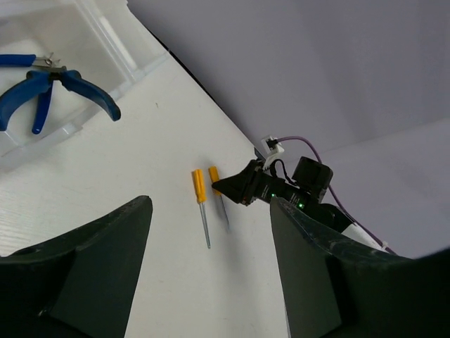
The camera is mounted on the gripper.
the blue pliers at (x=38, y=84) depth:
11.6 inches
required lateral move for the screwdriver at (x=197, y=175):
left
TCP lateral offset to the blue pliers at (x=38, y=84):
7.6 inches to the left
